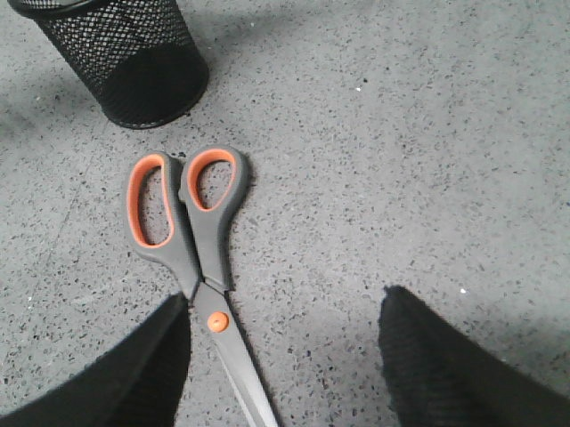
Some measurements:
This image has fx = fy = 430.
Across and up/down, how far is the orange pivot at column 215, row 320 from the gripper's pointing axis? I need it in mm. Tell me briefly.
Go 36 mm left and 60 mm down.
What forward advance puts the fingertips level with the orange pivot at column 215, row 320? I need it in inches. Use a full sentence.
Depth-wise, along the approach, the orange pivot at column 215, row 320 lies in front of the fingers by 3.4 in.
